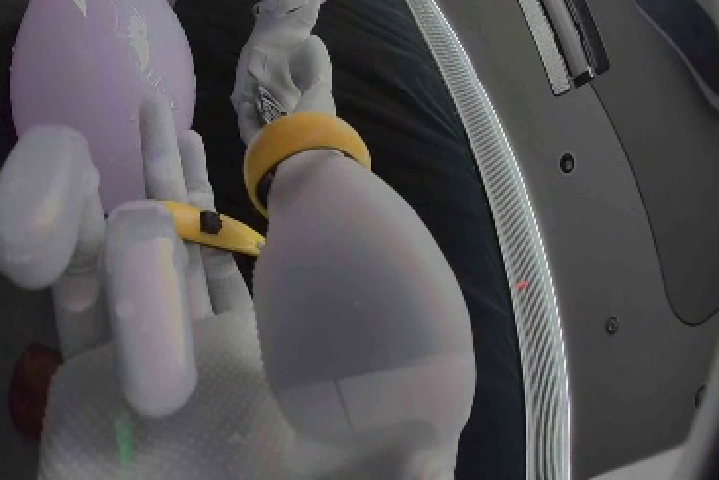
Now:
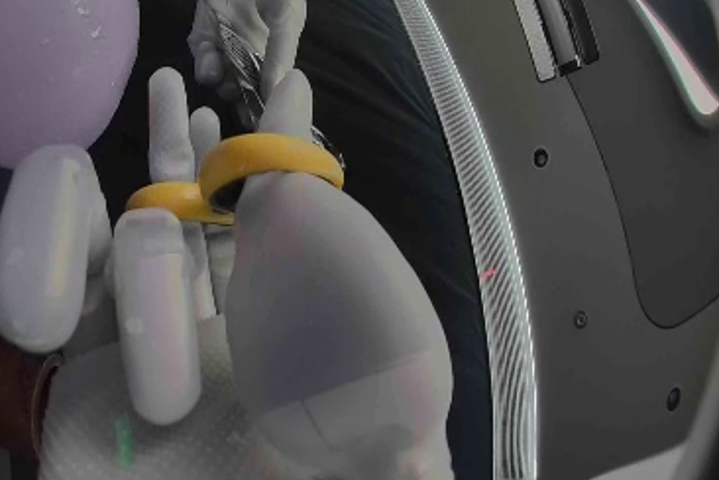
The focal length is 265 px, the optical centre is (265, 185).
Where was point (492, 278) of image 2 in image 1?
[523, 289]
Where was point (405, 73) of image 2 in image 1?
[429, 89]
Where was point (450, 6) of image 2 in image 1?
[469, 17]
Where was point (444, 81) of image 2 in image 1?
[468, 93]
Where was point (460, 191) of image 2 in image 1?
[489, 202]
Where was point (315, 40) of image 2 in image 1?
[339, 64]
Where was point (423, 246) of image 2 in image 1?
[453, 261]
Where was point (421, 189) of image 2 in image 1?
[449, 204]
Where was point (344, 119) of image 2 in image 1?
[371, 141]
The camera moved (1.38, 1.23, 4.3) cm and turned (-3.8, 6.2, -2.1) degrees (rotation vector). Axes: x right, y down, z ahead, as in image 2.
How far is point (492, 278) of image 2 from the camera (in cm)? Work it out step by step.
Match in image 1: (523, 289)
Lens distortion: too large to triangulate
Depth ~ 98.9 cm
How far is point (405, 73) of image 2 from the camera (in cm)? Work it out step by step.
Match in image 1: (429, 89)
Lens distortion: too large to triangulate
Depth ~ 143.7 cm
